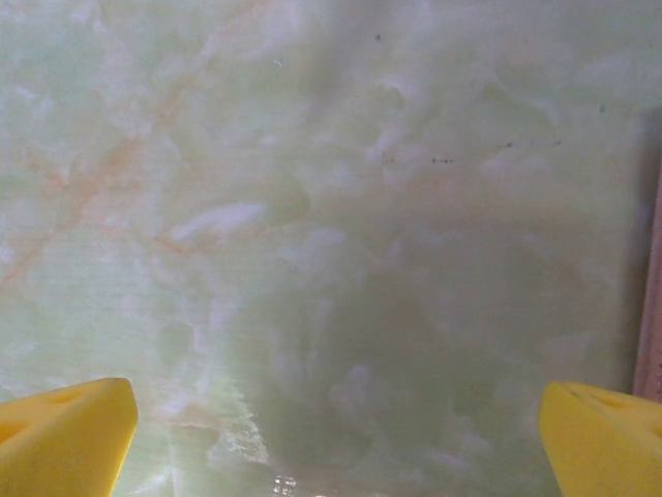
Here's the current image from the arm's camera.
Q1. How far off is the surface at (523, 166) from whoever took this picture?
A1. ~0.105 metres.

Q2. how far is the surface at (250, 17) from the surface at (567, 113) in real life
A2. ~0.094 metres.

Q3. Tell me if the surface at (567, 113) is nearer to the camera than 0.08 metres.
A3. No.

